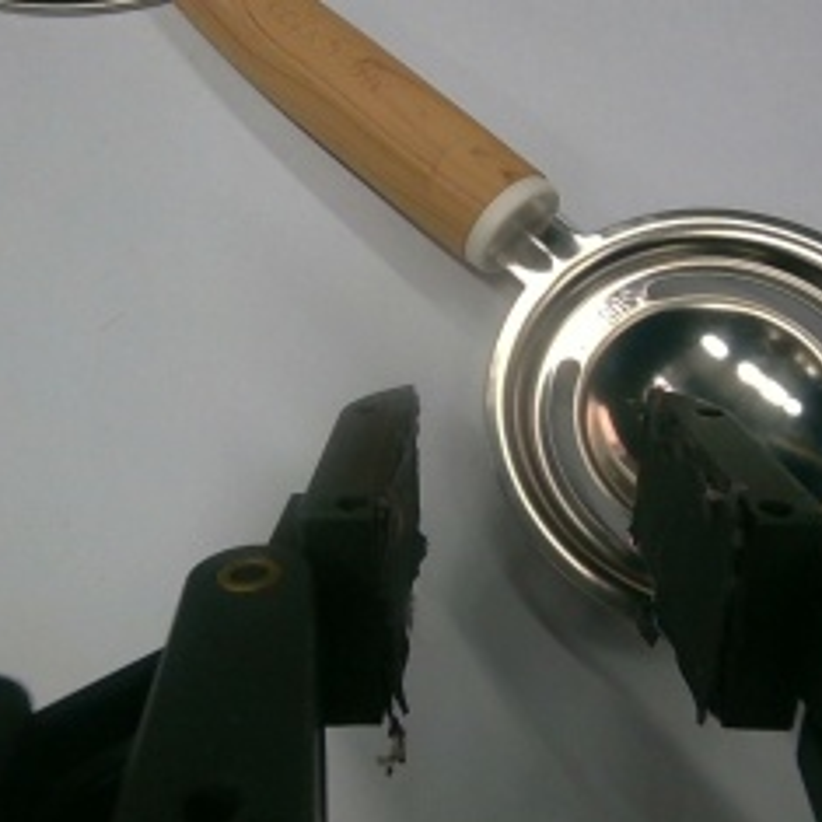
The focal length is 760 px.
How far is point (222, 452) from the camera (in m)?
0.134
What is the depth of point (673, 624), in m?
0.084
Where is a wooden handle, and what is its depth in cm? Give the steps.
Location: (358, 106)
Edge pixels: (331, 151), (401, 64)
Size in pixels = √((401 − 331)² + (151 − 64)²) = 112 px
Actual size ≈ 2.1 cm
Depth = focal length × actual size ÷ size in pixels = 760 × 2.1 ÷ 112 = 14.2 cm
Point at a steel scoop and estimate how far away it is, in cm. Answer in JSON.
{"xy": [767, 351], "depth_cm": 12.3}
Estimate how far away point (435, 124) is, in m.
0.134
